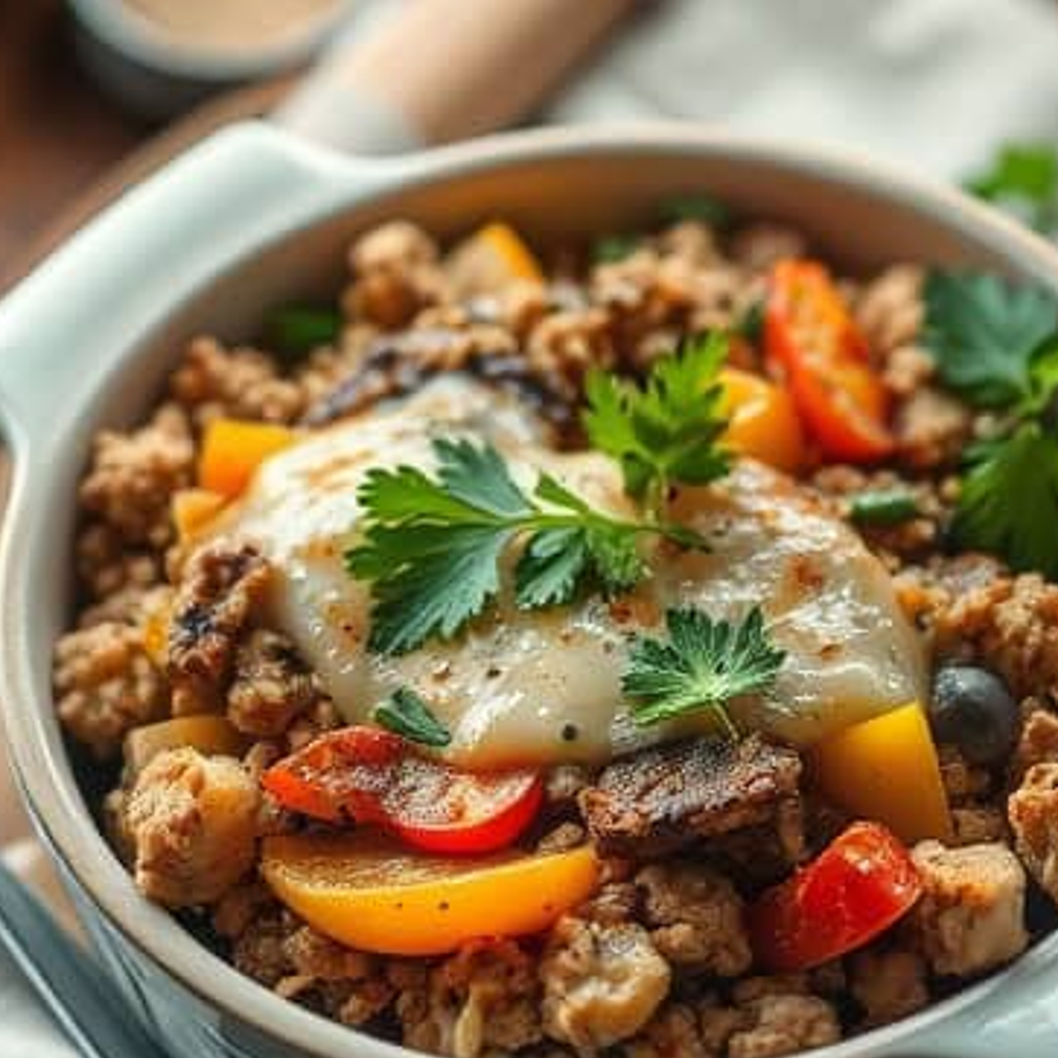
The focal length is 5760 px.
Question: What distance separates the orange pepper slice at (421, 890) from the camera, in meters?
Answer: approximately 0.813 m

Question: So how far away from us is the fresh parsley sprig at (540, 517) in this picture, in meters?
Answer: approximately 0.838 m

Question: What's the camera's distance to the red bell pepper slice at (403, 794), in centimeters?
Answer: approximately 82.6 cm

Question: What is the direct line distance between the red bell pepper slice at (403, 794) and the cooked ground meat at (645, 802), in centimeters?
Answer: approximately 3.5 cm

